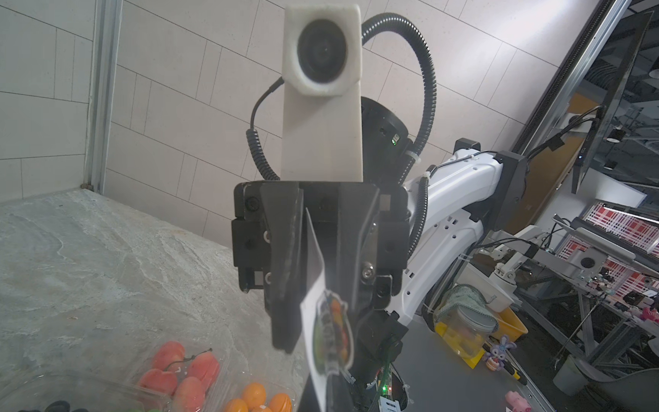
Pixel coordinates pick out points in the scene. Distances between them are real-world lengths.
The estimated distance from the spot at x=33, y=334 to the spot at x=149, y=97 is 21 in.
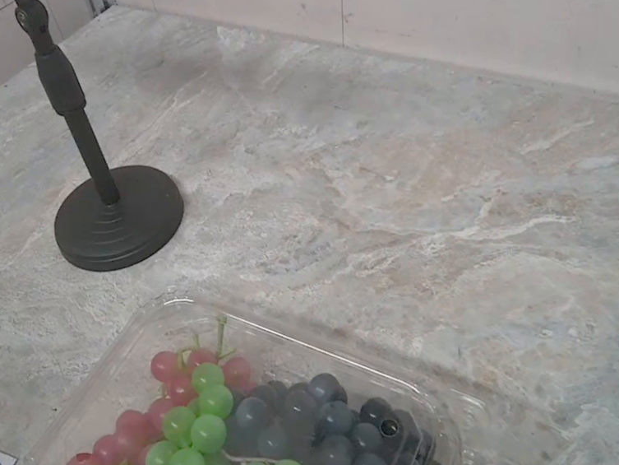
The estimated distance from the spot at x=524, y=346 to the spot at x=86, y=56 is 24 in.
